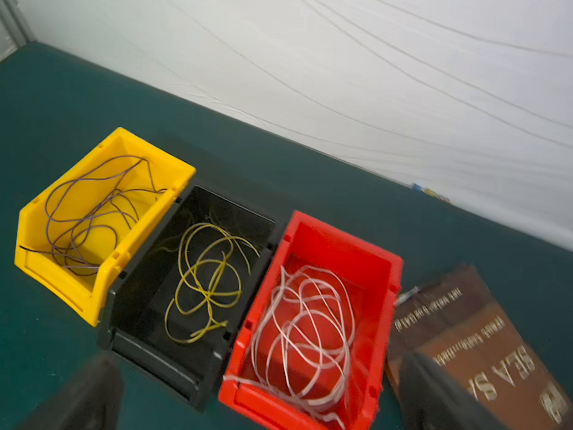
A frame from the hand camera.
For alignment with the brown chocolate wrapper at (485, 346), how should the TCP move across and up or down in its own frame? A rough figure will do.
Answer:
right by 25 centimetres / down by 20 centimetres
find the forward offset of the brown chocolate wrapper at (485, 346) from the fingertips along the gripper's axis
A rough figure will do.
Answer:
~17 centimetres
